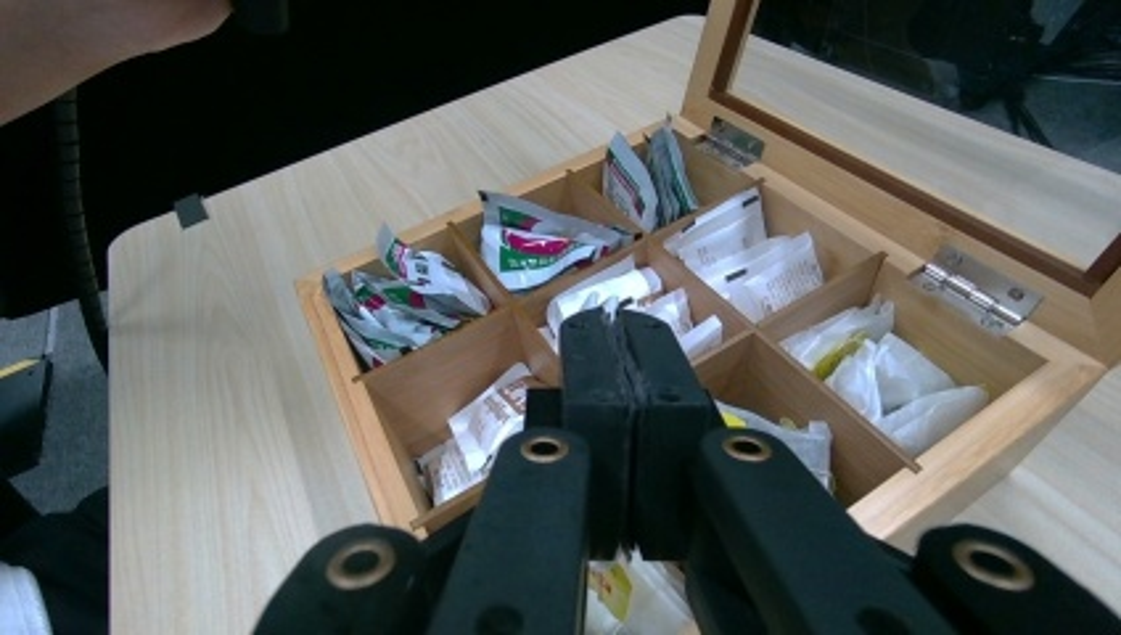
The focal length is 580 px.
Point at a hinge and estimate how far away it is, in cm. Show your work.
Pixel: (974, 287)
Edge pixels: (965, 308), (987, 268)
Span in the image = √((987 − 965)² + (308 − 268)²) = 46 px
Real span ≈ 1.7 cm
Depth = focal length × real span ÷ span in the image = 580 × 1.7 ÷ 46 = 21.4 cm
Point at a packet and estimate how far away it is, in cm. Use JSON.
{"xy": [538, 242], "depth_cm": 27.9}
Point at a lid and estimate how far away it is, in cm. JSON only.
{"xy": [1016, 199], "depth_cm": 35.9}
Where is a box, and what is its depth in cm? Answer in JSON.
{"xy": [908, 250], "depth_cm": 23.7}
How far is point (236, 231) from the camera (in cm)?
44.4
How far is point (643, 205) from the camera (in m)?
0.270
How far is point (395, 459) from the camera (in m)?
0.204
